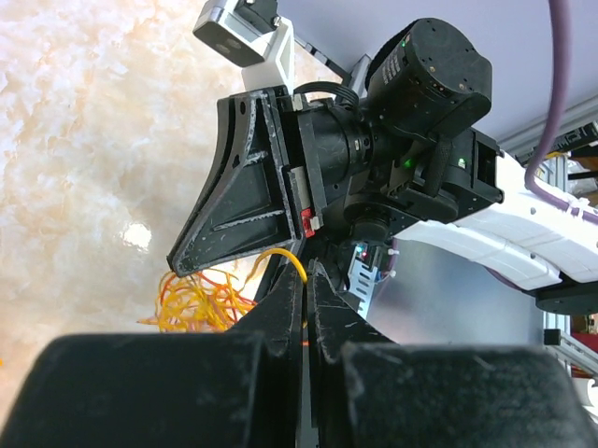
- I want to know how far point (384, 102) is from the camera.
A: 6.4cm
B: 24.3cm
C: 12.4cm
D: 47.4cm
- B
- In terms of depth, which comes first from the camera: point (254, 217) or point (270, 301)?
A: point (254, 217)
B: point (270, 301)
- B
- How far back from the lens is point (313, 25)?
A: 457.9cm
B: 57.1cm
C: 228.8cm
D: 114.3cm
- B
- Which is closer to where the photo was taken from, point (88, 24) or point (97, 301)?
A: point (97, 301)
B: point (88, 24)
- A
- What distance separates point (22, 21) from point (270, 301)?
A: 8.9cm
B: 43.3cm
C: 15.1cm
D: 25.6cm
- B
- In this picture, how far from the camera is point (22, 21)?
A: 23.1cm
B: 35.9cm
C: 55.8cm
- B
